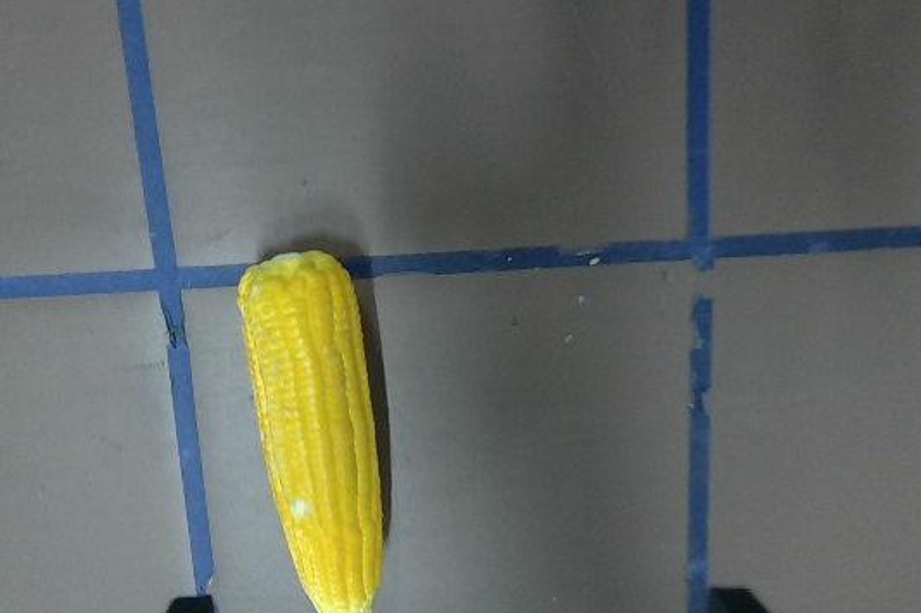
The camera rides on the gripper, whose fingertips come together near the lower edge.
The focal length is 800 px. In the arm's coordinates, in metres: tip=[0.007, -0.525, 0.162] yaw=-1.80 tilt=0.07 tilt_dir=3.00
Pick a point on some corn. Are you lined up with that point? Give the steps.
Corn: at (313, 444)
Spot straight below the gripper: (418, 363)
Offset right in the image ≈ -0.046 m
Offset up in the image ≈ -0.024 m
Image right, in the arm's axes = (cos(yaw), sin(yaw)) = (cos(-1.80), sin(-1.80)) = (-0.227, -0.974)
Image up, in the arm's axes = (-sin(yaw), cos(yaw)) = (0.974, -0.227)
Move = offset right * image right + offset up * image up = -0.046 * (-0.227, -0.974) + (-0.024) * (0.974, -0.227) = (-0.013, 0.050) m
New position = tip + move = (0.007, -0.525) + (-0.013, 0.050) = (-0.006, -0.475) m
Length of the move = sqrt((-0.013)^2 + 0.050^2) = 0.052 m
Lined up (within 0.02 m)? 0.052 >= 0.02, so no
